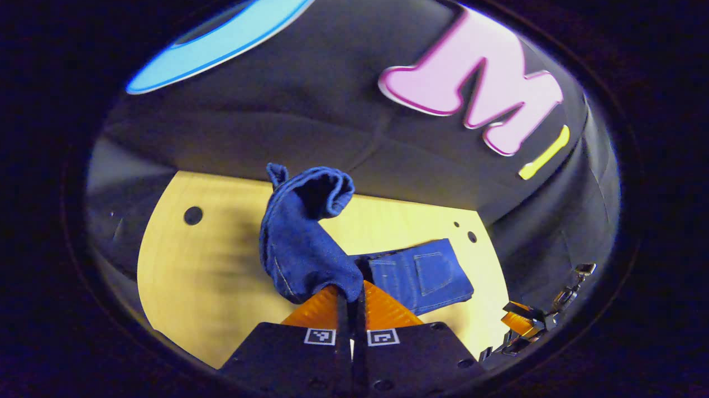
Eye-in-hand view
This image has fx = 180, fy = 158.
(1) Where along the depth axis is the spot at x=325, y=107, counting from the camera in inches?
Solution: 7.5 in
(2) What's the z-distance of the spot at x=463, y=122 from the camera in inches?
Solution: 8.1 in
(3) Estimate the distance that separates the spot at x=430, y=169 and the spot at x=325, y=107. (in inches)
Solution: 9.7 in
